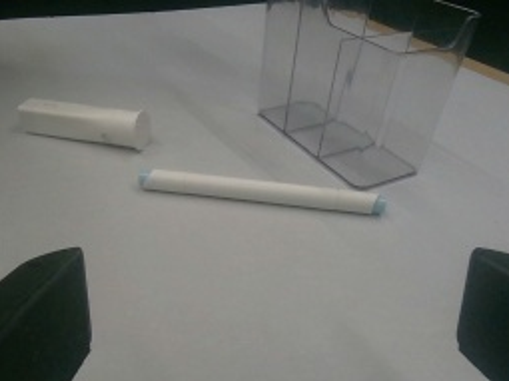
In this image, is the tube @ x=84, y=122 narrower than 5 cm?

Yes

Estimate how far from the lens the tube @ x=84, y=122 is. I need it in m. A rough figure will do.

0.29

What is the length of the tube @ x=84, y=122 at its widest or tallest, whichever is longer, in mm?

92

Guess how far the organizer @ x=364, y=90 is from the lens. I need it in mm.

244

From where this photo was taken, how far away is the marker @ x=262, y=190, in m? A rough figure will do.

0.25

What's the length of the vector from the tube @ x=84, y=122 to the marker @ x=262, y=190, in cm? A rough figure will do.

13

